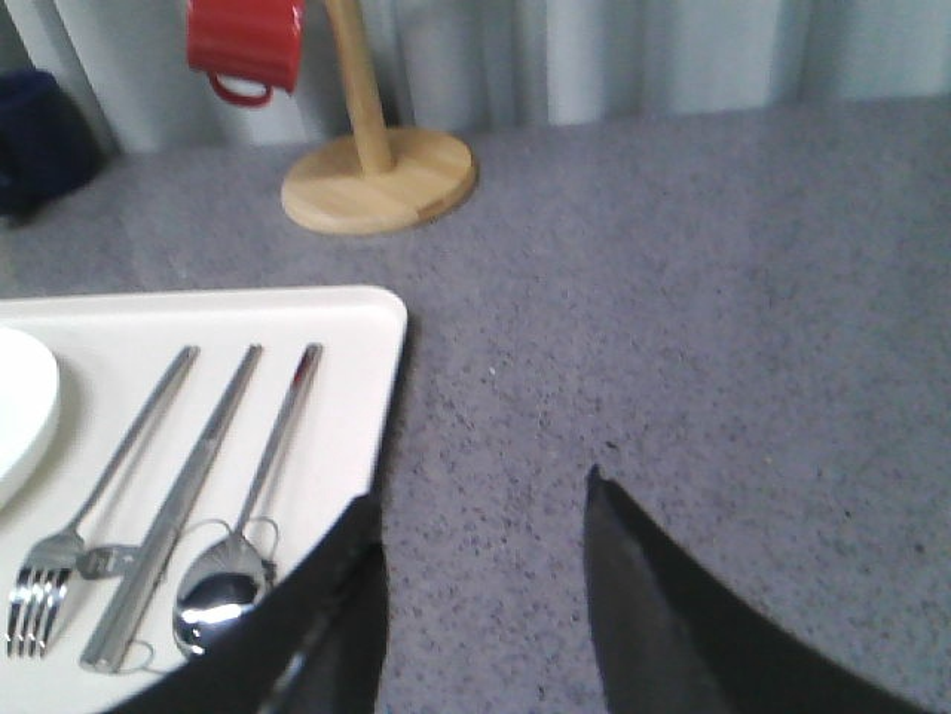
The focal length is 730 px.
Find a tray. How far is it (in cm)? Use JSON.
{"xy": [113, 342], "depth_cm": 44.1}
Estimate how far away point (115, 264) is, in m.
0.515
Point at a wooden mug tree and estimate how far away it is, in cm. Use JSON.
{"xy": [378, 179], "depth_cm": 55.0}
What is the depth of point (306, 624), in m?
0.077
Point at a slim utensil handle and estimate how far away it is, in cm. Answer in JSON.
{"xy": [104, 653], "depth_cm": 28.5}
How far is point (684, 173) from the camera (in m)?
0.535
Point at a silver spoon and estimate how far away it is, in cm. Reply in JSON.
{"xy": [229, 579], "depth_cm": 29.7}
